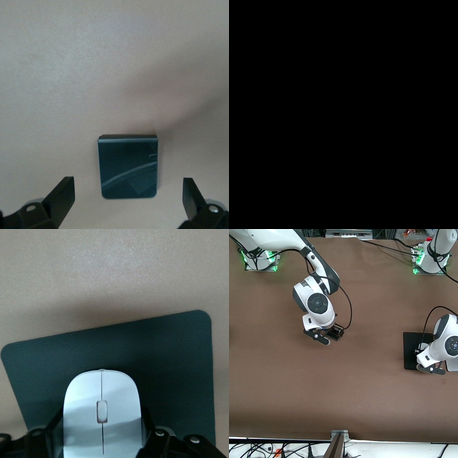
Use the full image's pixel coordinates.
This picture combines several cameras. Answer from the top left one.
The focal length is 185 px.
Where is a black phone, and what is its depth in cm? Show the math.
Position in the image: (127, 166)
Edge pixels: (127, 135), (129, 198)
Apparent size = sqrt((129 - 127)**2 + (198 - 135)**2) = 63 px
Real size ~ 8.1 cm
Distance = focal length * real size / apparent size = 185 * 8.1 / 63 = 23.8 cm
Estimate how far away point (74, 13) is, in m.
0.20
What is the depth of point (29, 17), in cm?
19.6
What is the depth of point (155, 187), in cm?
22.8
